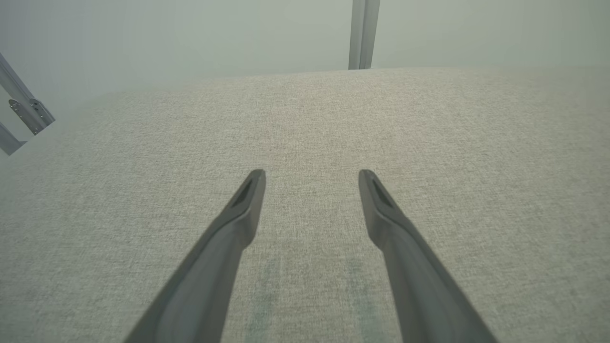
### Depth reading at the point at x=225, y=106 (cm)?
28.4 cm

### What's the range from the camera to the point at x=156, y=265 (cm)?
14.4 cm

### Answer this for the image: the point at x=529, y=94 closer to the camera than the point at x=472, y=32? Yes or no?
yes

### How far is the point at x=529, y=42 from me, looking through this camera (cm)?
66.0 cm

### Compute the depth difference, the point at x=97, y=39 minus the point at x=498, y=234. (in cm)
44.6 cm

### How far is the point at x=156, y=265 from the point at x=472, y=32 (cm)?
87.4 cm

### Measure the point at x=529, y=42 to the point at x=498, y=234, straight line. (in cm)
85.7 cm

